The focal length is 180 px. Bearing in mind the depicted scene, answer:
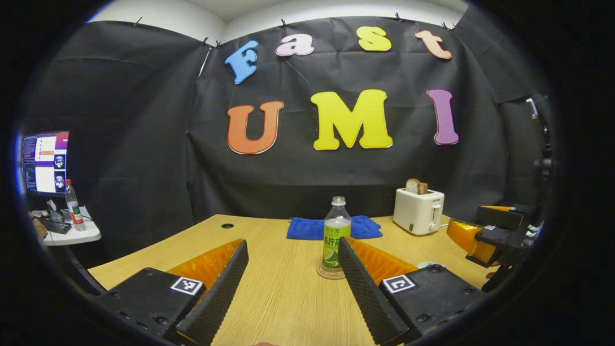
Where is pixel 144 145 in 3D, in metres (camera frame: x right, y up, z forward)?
(-0.721, 0.130, 0.539)

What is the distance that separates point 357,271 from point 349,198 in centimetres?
62.4

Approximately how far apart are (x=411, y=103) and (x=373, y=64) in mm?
283

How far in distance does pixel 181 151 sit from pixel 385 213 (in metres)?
1.024

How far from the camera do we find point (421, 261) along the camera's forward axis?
1.097 ft

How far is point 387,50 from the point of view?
0.646 m

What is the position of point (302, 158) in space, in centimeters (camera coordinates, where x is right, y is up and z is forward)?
(-2.0, 6.8, 72.8)

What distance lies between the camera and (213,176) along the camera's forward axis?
0.788 meters

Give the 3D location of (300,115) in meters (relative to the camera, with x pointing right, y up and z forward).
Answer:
(-0.029, 0.287, 0.746)

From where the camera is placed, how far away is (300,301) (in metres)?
0.249

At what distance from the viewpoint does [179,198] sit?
707 millimetres

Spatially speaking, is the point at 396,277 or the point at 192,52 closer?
the point at 396,277

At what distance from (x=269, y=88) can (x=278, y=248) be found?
0.794 metres

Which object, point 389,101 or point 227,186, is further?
point 227,186

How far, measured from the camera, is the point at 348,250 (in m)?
0.126

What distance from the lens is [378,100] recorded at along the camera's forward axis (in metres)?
0.671

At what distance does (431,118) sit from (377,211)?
53.8 centimetres

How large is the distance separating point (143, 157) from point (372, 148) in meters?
0.995

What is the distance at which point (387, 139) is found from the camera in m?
0.671

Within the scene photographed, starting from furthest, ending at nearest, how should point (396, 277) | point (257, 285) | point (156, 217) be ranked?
point (156, 217)
point (257, 285)
point (396, 277)

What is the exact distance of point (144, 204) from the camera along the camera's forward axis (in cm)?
53.2

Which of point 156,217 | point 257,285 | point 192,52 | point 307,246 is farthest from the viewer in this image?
point 192,52
